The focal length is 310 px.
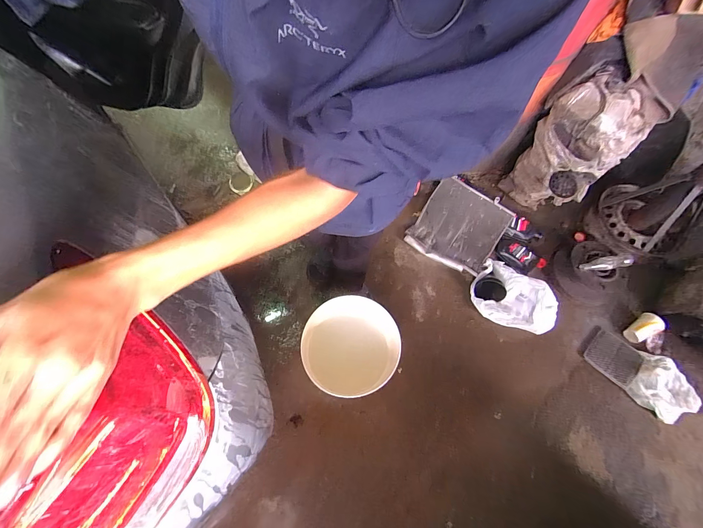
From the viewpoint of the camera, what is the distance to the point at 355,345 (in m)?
1.08

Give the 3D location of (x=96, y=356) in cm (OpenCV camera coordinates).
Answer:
(-20.1, 7.3, 24.4)

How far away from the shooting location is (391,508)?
1043 millimetres

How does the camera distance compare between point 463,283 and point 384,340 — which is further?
point 463,283

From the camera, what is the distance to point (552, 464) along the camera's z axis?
1.09 metres

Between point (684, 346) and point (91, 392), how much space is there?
1.80 meters

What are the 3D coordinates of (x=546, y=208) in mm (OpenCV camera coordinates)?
(889, -253, 1408)

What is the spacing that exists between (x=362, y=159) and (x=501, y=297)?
3.897ft

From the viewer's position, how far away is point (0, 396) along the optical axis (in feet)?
0.65

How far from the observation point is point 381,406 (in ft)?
3.90

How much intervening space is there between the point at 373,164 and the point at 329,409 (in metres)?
1.09

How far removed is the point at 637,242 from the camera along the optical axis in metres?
1.18

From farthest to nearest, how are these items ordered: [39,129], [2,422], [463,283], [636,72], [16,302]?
[463,283], [636,72], [39,129], [16,302], [2,422]

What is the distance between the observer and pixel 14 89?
40.5 centimetres

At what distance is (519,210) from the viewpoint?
1.48m

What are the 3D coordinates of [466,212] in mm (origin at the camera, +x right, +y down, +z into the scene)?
(534, -238, 1432)

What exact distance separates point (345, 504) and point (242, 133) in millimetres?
1150

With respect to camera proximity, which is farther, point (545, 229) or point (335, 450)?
point (545, 229)

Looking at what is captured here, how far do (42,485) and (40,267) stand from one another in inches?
7.24

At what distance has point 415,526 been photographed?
1.02m

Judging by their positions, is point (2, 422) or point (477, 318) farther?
point (477, 318)

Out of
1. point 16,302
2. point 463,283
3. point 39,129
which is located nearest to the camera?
point 16,302

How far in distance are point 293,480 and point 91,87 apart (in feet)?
5.01
